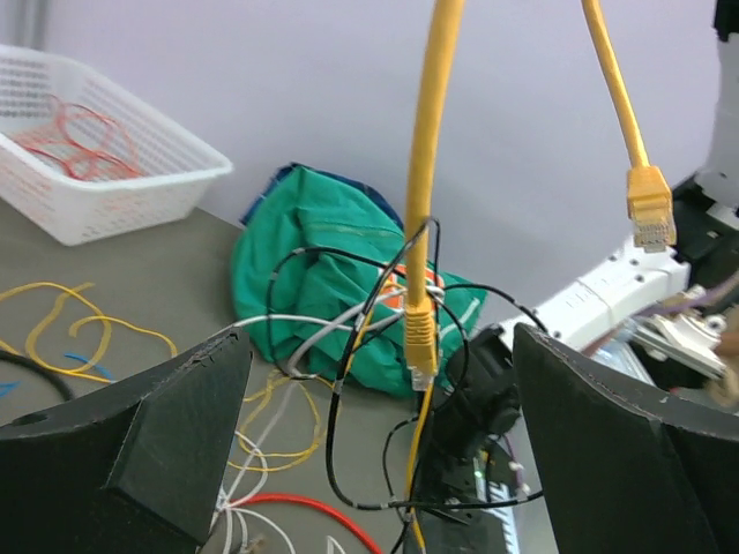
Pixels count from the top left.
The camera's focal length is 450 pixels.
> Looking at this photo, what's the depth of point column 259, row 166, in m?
~0.728m
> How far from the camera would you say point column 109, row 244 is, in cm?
~54.5cm
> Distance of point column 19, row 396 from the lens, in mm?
~352mm
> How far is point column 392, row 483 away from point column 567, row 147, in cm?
~52.6cm
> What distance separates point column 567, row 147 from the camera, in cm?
~66.5cm
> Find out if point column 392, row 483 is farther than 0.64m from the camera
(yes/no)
no
